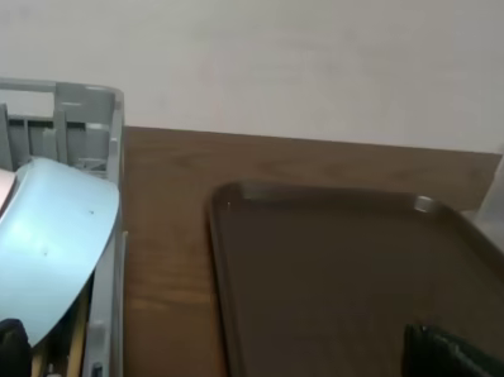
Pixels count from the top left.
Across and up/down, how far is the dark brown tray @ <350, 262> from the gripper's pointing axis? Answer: Right 131 millimetres and down 156 millimetres.
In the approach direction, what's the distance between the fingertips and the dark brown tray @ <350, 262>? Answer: 256 millimetres.
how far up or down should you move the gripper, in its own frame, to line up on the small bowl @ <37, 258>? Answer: Down 39 millimetres.
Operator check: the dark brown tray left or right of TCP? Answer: Right.
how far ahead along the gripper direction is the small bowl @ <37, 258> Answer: 91 millimetres.
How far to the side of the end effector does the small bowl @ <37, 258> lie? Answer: Left 83 millimetres.
